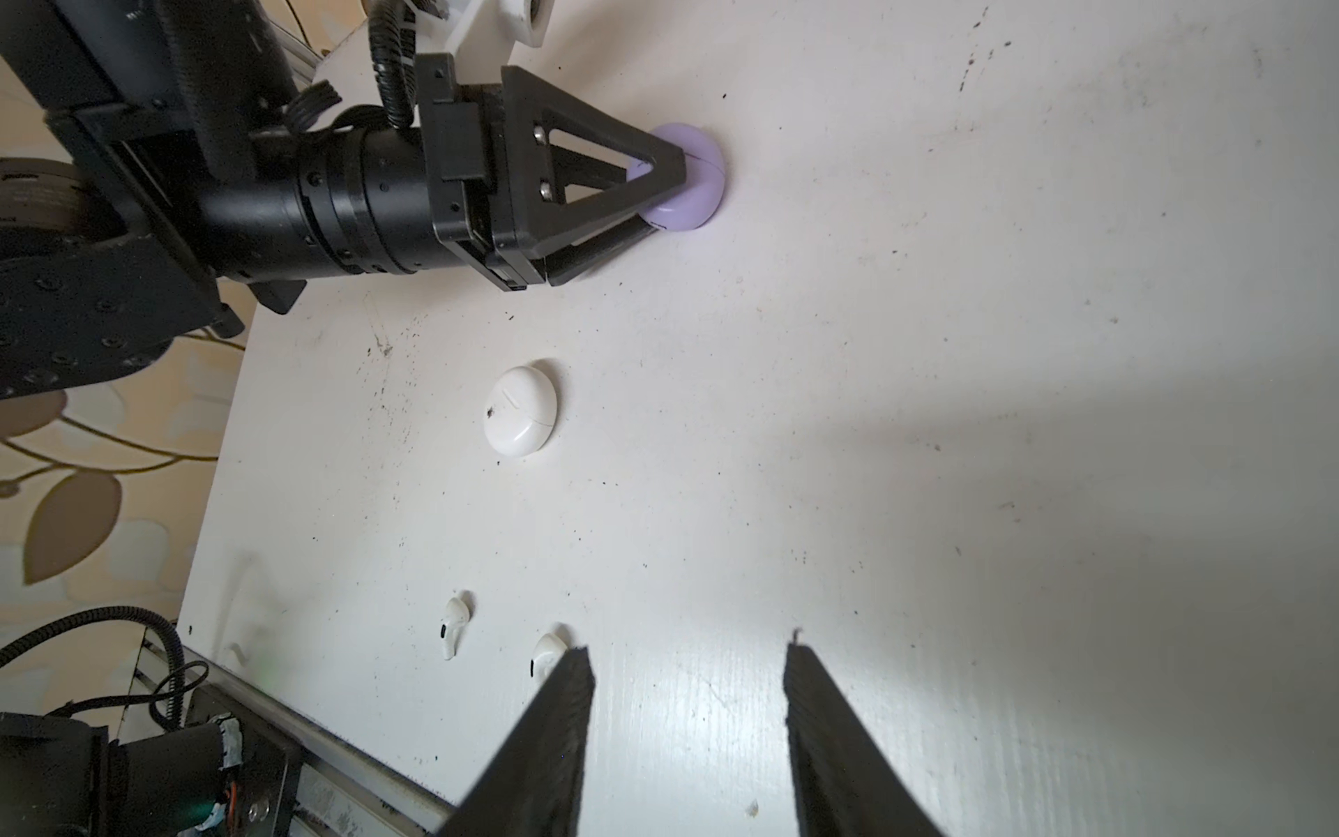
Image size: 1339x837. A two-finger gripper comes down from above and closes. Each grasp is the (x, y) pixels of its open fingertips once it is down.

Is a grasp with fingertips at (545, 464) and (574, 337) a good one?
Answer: No

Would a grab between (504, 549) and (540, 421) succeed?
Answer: No

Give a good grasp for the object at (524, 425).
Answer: [[512, 475], [546, 354]]

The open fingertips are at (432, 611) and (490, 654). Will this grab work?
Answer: Yes

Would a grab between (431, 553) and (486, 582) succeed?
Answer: No

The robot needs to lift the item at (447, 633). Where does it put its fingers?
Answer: [[434, 614], [490, 639]]

